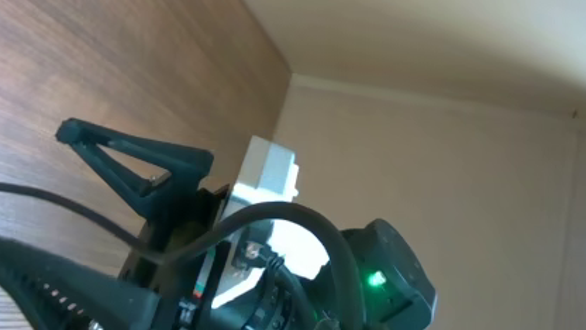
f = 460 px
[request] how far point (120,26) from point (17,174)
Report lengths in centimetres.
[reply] 21.9 centimetres
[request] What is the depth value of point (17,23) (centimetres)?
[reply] 50.0 centimetres
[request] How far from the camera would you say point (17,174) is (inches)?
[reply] 20.8 inches
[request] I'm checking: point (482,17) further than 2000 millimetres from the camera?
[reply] nope
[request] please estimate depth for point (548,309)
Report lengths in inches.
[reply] 32.3 inches
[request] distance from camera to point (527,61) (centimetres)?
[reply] 76.7 centimetres
